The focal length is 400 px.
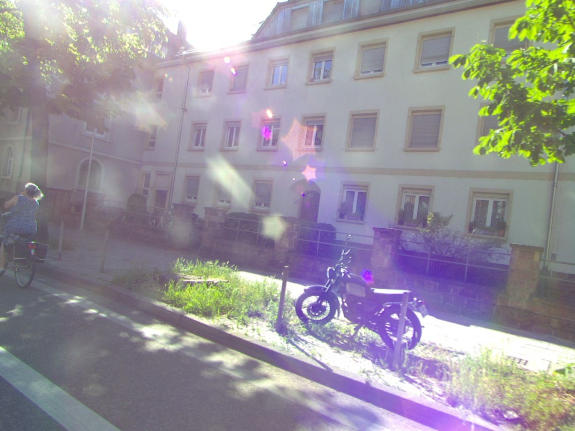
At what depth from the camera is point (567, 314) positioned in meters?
7.06

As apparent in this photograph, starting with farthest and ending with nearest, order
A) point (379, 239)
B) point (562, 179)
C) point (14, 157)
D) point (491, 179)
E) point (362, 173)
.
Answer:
point (14, 157)
point (362, 173)
point (491, 179)
point (562, 179)
point (379, 239)

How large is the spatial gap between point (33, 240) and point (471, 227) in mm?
12815

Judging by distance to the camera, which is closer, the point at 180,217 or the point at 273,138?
the point at 180,217

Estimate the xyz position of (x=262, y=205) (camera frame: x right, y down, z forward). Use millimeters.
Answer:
(-1219, -499, 20522)

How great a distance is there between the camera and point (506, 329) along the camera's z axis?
24.3ft

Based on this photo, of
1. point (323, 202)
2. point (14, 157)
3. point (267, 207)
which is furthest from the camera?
point (14, 157)

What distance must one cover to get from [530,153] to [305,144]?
15.0 meters

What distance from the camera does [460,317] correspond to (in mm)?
8088

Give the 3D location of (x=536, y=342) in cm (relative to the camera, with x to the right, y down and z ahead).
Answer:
(431, 211, 660)

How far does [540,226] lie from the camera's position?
41.2 ft

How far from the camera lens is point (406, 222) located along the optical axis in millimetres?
15561

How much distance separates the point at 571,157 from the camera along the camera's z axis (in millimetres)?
4250

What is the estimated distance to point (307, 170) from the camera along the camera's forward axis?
61.4ft

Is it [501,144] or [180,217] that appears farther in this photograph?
[180,217]

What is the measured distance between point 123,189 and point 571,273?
24.1 m

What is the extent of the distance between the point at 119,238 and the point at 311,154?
8.78 meters

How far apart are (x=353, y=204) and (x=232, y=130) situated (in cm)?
931

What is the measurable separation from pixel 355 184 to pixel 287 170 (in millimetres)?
3867

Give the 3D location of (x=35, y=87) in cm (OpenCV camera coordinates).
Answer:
(-666, -325, 1148)

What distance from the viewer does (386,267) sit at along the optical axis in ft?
31.0

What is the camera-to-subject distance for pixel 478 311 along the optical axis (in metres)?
8.00

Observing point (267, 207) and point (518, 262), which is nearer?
point (518, 262)
